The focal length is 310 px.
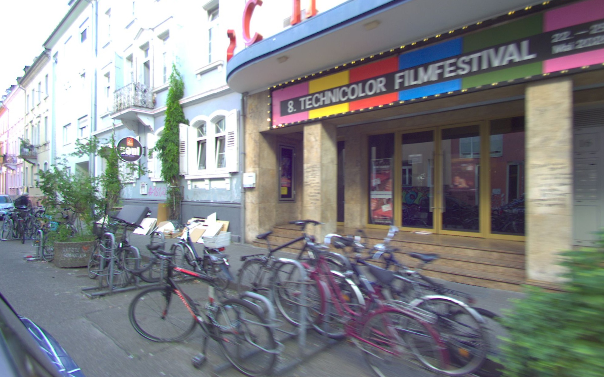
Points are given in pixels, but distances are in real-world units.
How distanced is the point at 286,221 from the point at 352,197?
207cm

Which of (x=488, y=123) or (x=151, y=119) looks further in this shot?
(x=151, y=119)

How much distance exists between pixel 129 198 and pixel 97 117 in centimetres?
601

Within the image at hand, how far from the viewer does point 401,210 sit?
7.79 m

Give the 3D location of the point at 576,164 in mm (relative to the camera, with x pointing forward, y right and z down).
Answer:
(4157, 3703, -302)

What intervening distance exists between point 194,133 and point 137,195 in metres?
4.76

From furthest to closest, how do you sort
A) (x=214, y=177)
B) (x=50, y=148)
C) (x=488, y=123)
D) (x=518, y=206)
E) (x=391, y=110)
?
(x=50, y=148)
(x=214, y=177)
(x=518, y=206)
(x=488, y=123)
(x=391, y=110)

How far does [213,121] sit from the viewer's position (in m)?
9.94

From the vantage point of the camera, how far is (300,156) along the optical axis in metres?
9.60

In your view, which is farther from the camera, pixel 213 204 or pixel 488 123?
pixel 213 204

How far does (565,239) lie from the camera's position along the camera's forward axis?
419 centimetres

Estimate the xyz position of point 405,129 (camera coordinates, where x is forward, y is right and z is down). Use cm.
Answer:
(778, 268, -141)

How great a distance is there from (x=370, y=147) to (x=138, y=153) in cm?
940

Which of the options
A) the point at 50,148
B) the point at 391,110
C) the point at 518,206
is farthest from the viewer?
the point at 50,148

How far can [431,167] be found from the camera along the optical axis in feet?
23.5

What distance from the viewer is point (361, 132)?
27.1 feet

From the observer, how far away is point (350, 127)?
27.6 ft

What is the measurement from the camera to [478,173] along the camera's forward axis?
6.72 meters

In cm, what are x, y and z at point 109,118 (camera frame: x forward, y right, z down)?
(1569, -940, -333)

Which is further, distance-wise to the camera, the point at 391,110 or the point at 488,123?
the point at 488,123

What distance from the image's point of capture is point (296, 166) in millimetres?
9489

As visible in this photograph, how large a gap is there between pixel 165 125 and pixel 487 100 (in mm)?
9501

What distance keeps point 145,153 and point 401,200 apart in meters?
10.2
